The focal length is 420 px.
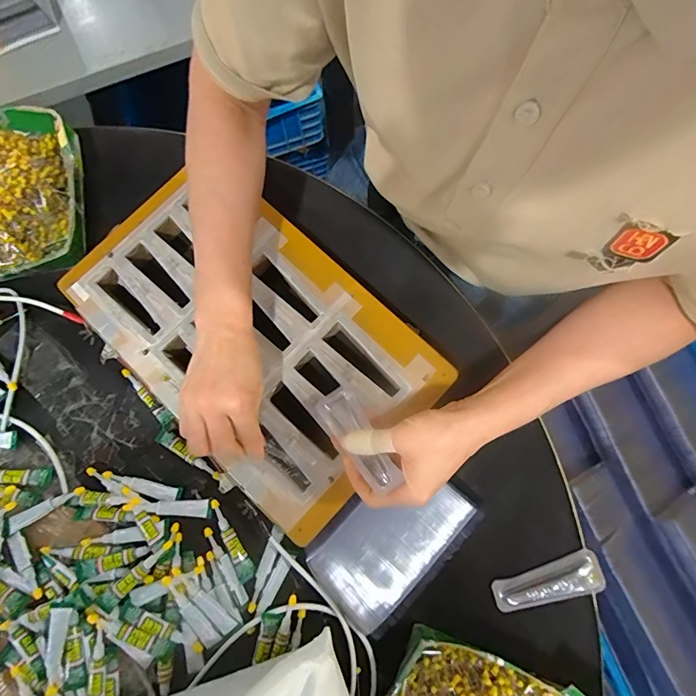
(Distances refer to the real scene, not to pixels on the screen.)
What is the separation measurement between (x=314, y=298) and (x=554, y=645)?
1.310 feet

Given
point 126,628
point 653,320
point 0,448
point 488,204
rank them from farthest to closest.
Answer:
point 0,448 > point 126,628 > point 653,320 > point 488,204

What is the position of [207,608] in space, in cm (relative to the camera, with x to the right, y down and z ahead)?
(-13.4, 24.9, 39.8)

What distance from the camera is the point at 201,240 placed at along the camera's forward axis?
0.359 meters

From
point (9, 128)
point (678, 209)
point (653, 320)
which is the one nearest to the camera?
point (678, 209)

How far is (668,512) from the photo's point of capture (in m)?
0.560

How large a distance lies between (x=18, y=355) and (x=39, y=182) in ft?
0.664

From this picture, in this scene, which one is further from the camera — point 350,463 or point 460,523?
point 460,523

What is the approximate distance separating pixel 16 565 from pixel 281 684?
294 mm

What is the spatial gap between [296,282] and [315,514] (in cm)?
23.2

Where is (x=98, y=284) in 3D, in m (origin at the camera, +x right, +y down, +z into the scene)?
(-0.277, -0.070, 0.463)

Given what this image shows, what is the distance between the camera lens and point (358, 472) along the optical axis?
0.348 m

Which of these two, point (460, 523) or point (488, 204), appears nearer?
point (488, 204)

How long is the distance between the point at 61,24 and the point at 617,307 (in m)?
0.791

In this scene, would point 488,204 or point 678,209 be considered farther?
point 488,204

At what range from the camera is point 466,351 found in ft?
1.532

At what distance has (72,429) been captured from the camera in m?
0.455

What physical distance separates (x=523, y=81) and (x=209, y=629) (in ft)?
1.600

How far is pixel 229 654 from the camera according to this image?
39.3 centimetres

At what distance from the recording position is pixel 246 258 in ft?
1.218

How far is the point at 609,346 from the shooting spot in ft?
1.053

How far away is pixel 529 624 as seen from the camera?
389mm

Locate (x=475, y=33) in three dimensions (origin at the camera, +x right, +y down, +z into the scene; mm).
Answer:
(58, -142, 188)
